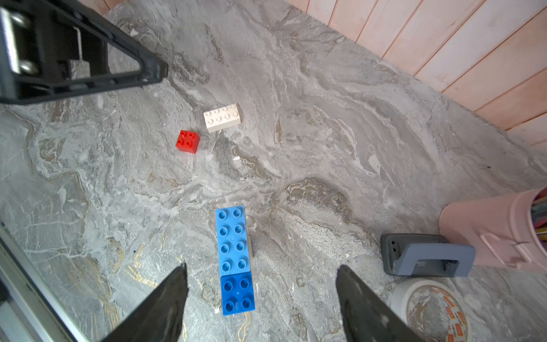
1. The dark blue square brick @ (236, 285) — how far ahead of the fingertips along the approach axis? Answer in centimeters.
6.1 cm
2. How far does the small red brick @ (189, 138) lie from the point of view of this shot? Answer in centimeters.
34.9 cm
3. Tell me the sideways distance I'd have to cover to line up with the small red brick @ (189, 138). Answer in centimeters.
left: 13.7 cm
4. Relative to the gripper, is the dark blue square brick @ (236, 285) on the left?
yes
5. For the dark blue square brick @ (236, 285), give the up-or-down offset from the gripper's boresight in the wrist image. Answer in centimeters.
down: 9.8 cm
